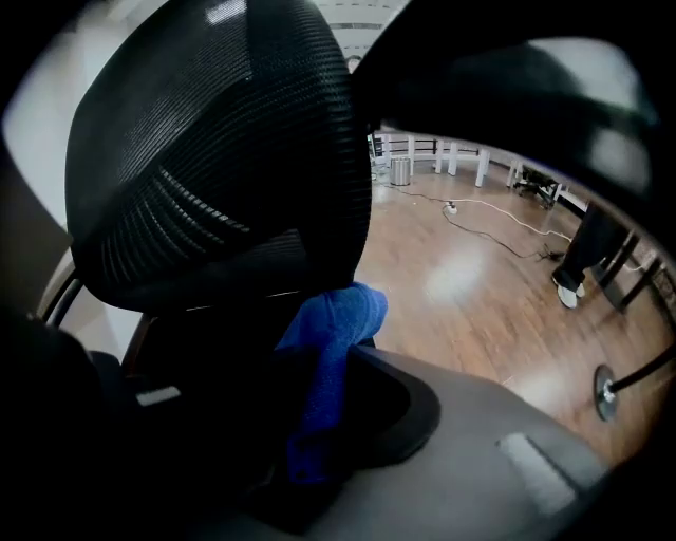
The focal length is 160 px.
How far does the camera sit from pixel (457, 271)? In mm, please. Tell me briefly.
Depth: 730 millimeters.

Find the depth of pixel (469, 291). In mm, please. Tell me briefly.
Its depth is about 637 millimeters.

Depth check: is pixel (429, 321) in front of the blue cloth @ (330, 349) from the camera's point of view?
no

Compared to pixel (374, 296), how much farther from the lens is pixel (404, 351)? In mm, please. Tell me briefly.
I'd say 396 millimeters.

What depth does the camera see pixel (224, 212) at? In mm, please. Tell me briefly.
Its depth is about 95 millimeters.

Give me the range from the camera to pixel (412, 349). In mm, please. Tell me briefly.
Looks like 528 millimeters.

